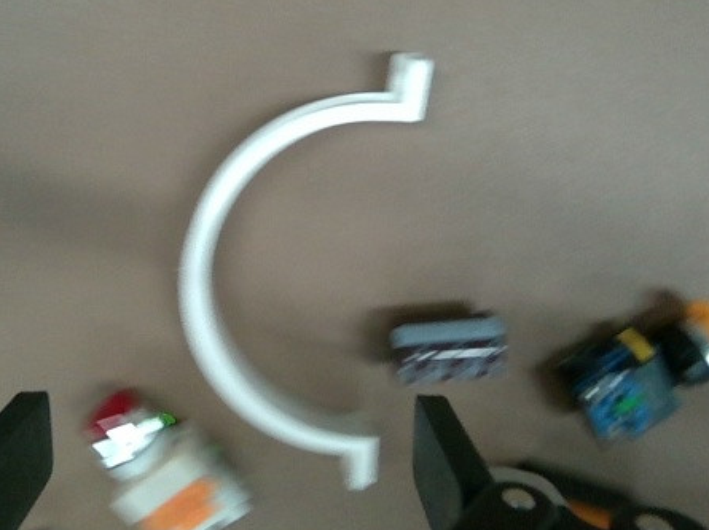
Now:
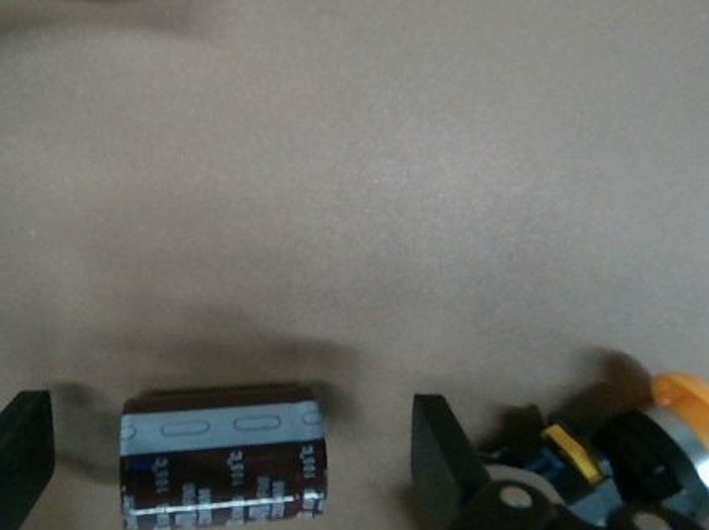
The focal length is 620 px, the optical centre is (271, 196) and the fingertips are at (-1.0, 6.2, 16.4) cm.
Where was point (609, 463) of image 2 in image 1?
[659, 346]
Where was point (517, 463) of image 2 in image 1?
[600, 354]
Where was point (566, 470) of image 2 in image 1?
[628, 357]
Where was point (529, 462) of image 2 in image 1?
[607, 352]
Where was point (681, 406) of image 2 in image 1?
[700, 320]
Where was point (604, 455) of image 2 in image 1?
[657, 343]
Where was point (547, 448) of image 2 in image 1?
[618, 345]
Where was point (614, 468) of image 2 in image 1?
[662, 348]
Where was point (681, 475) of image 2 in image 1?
[696, 357]
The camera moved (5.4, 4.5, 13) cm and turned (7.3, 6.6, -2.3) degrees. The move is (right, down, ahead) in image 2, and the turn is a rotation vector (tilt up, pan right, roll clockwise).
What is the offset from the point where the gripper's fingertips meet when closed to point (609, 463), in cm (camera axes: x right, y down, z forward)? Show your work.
Same point in image 1: (659, 346)
Lens distortion: small, but the shift is too small to rely on once the turn is undone
Estimated depth ≈ 15.6 cm
Right of the camera = (x - centre x) × depth / focal length = (609 - 271) × 15.6 / 620 = 8.5 cm
Down from the camera = (y - centre y) × depth / focal length = (463 - 196) × 15.6 / 620 = 6.7 cm
From the fingertips = (right, down, depth) - fingertips = (8.5, 6.7, 15.6) - (-1.0, 6.2, 16.4) = (9.5, 0.5, -0.8) cm
Would the fingertips close on that exact spot? no
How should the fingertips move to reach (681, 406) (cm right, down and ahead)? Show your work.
Same point in image 1: (700, 320)
Lens distortion: too large to triangulate
Estimated depth ≈ 15.9 cm
Right of the camera ≈ 10.7 cm
Down from the camera ≈ 5.5 cm
From the fingertips = (right, down, depth) - fingertips = (10.7, 5.5, 15.9) - (-1.0, 6.2, 16.4) = (11.7, -0.7, -0.5) cm
Would the fingertips close on that exact spot? no
